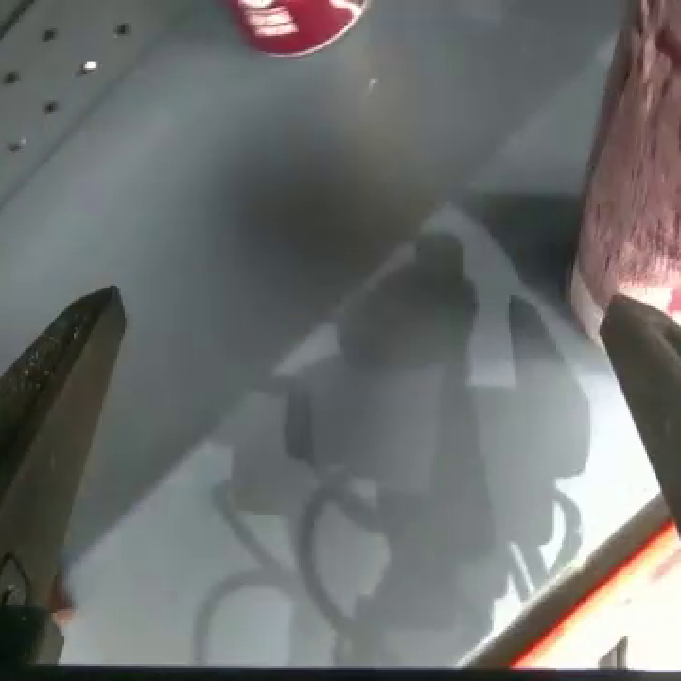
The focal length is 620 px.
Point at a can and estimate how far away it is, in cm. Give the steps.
Pixel: (273, 34)
Opposite edges: (241, 28), (350, 28)
Span in the image = 350 - 241 = 109 px
Real span ≈ 4.4 cm
Depth = focal length * real span / span in the image = 620 * 4.4 / 109 = 25.0 cm
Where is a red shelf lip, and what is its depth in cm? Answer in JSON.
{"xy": [640, 566], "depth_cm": 18.1}
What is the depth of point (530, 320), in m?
0.216
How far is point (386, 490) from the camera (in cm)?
21.8
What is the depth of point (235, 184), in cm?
26.0
